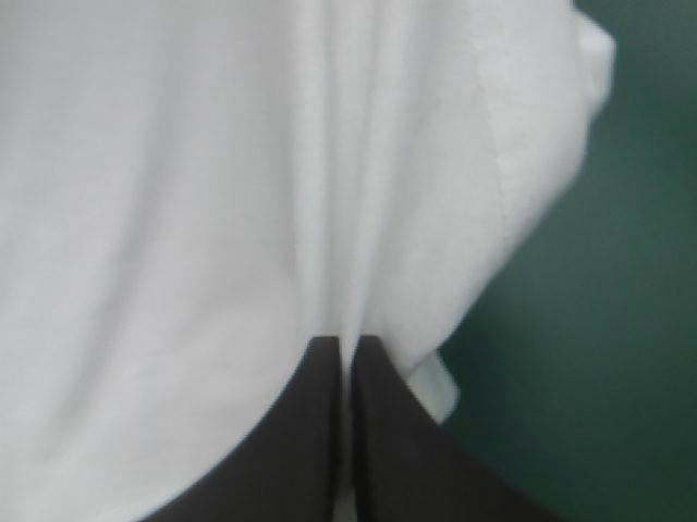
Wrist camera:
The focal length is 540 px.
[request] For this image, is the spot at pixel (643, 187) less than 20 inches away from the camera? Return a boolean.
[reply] true
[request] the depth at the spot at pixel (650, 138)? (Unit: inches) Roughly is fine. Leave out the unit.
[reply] 9
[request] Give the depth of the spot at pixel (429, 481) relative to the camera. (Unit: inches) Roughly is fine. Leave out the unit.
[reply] 3
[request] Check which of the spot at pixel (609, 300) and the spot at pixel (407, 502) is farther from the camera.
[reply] spot at pixel (609, 300)
